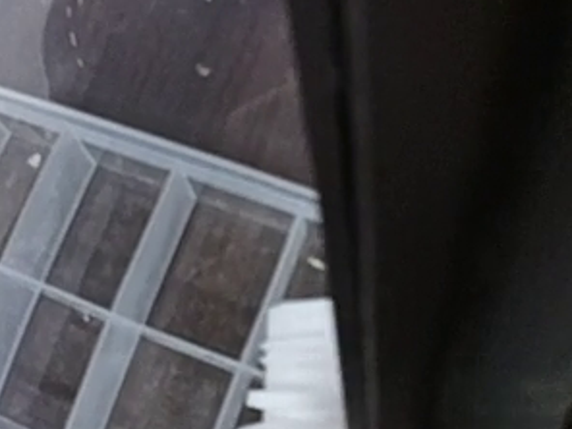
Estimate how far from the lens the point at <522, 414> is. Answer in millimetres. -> 32
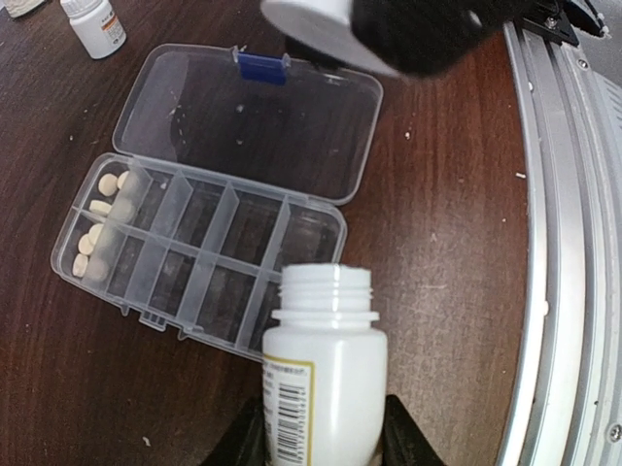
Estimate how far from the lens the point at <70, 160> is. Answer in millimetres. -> 155
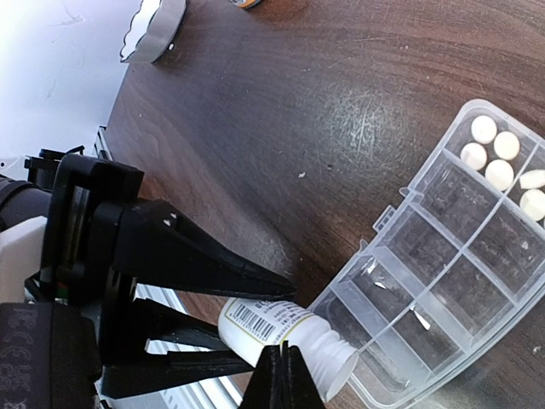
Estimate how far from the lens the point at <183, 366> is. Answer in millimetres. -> 99
